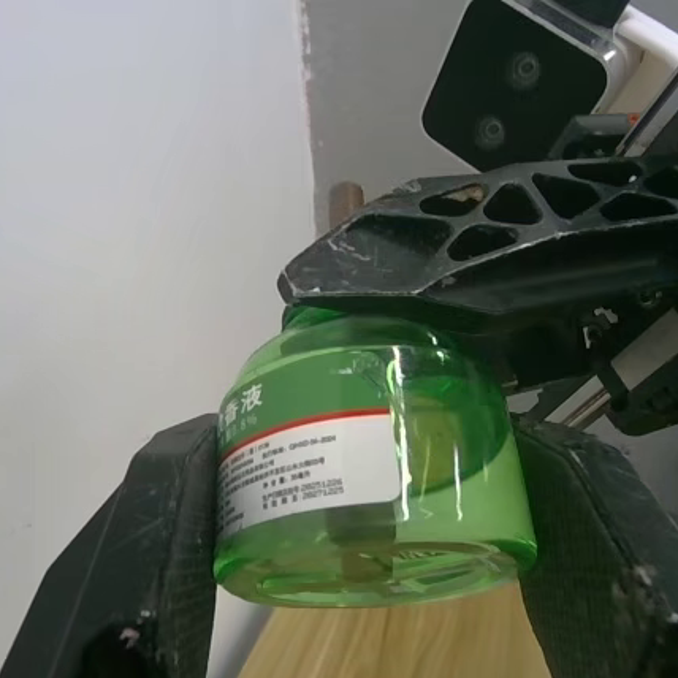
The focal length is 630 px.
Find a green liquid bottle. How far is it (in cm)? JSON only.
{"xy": [366, 460], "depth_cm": 7.3}
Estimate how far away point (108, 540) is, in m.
0.065
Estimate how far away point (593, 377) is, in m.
0.132
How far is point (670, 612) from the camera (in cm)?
5.7
